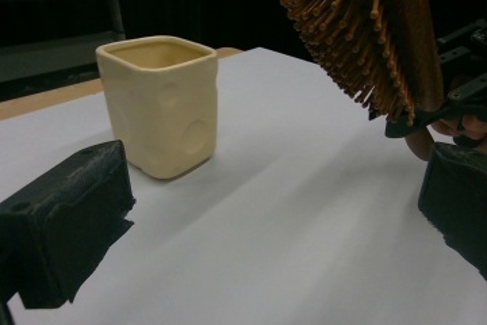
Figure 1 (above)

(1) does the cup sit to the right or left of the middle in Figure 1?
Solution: left
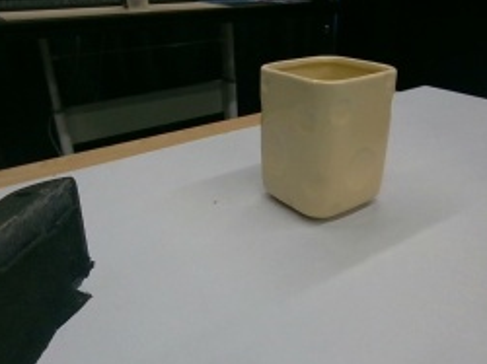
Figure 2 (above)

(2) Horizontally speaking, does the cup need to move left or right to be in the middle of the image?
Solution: left
